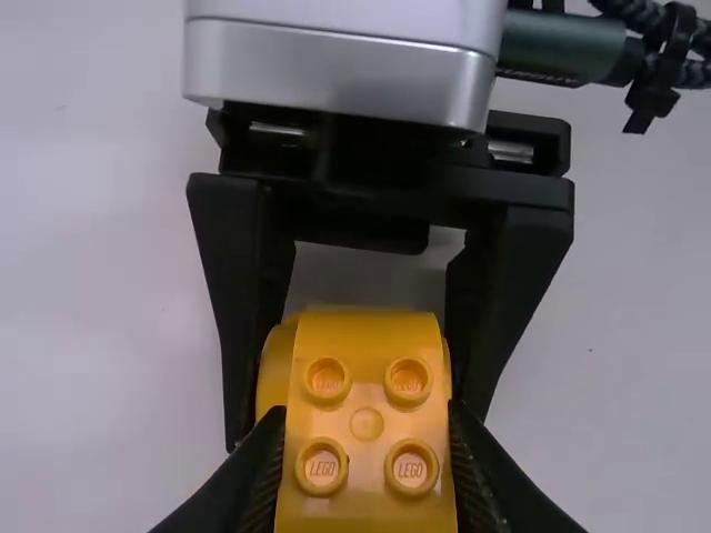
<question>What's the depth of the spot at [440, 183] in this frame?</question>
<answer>about 11.0 centimeters</answer>
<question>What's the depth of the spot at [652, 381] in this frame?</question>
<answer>about 15.6 centimeters</answer>
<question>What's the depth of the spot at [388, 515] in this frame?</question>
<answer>about 7.7 centimeters</answer>
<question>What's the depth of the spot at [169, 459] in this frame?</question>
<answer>about 13.8 centimeters</answer>
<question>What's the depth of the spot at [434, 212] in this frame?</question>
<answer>about 11.9 centimeters</answer>
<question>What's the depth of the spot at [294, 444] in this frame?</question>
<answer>about 8.2 centimeters</answer>
